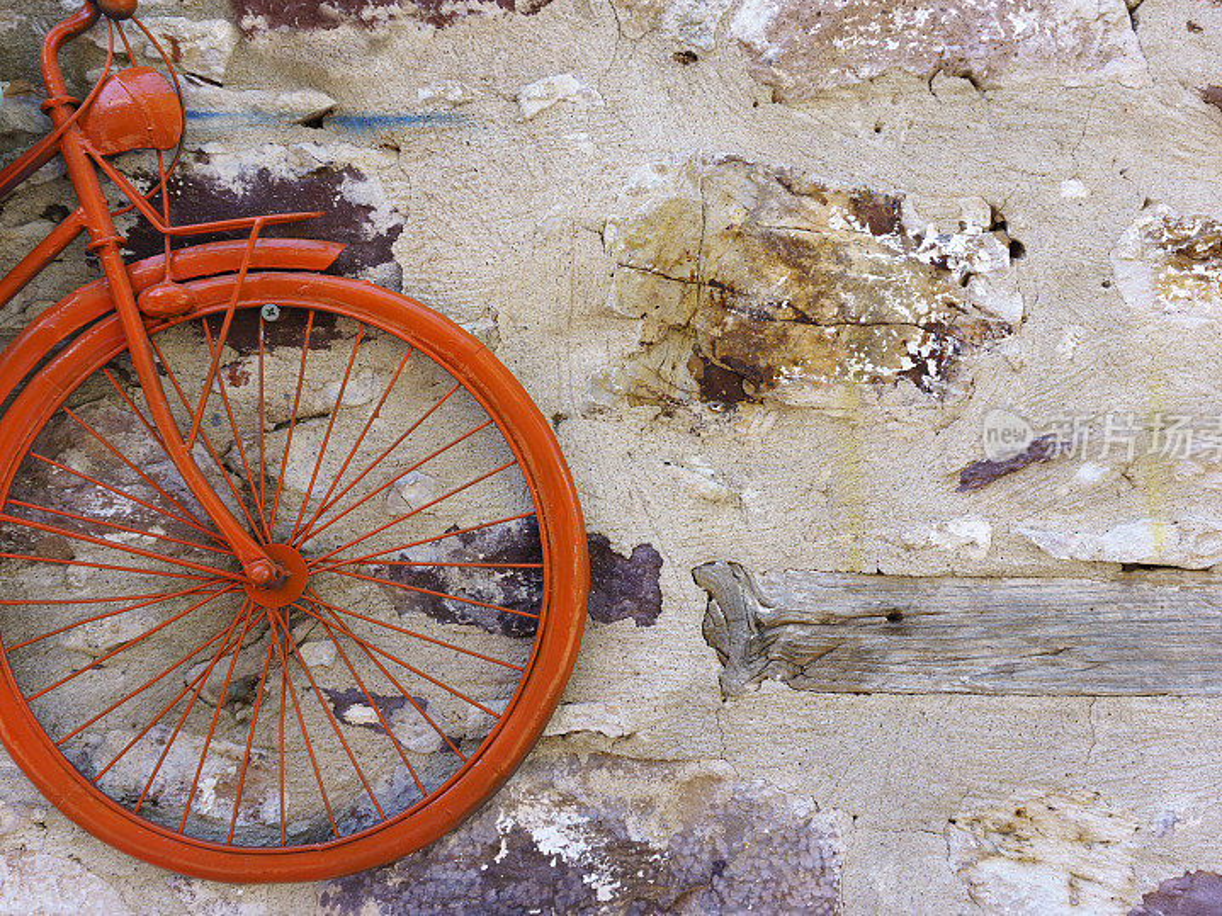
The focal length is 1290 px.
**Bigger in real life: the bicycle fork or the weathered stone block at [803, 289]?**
The bicycle fork

